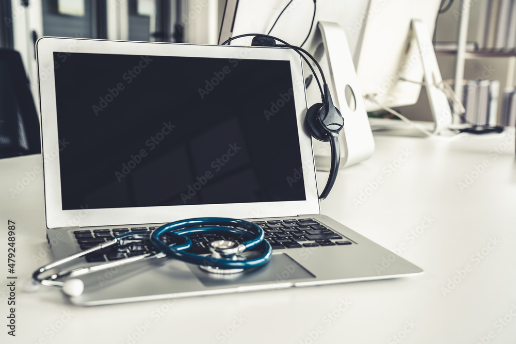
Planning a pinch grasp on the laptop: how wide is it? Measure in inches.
Around 11.8 inches
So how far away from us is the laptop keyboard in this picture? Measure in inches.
Around 24.9 inches
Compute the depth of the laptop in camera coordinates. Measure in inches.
Around 29.0 inches
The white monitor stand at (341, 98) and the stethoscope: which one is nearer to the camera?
The stethoscope
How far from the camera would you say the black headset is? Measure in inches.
Around 31.1 inches
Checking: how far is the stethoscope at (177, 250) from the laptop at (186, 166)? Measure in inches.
Around 6.8 inches
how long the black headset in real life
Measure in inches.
Around 7.3 inches
